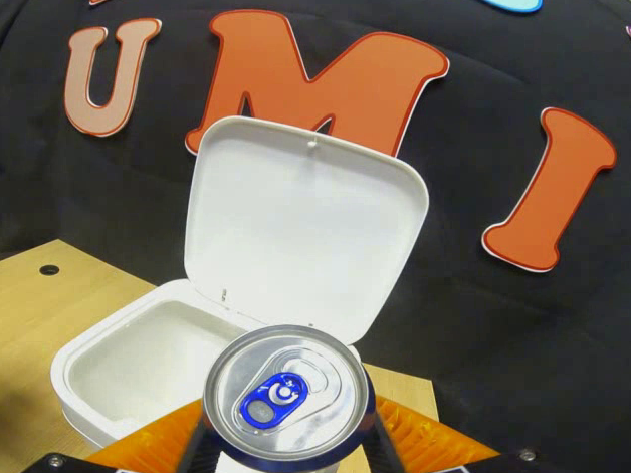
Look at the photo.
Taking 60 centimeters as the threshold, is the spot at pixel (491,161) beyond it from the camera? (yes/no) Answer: No.
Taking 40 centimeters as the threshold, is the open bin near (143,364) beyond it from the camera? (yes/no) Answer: No.
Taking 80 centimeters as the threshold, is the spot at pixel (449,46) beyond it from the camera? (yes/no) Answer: No.
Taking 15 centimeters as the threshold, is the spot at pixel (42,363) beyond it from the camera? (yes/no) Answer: Yes.
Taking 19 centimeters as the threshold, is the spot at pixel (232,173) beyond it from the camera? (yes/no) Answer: Yes.
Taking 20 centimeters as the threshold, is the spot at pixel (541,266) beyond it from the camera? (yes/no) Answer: Yes.
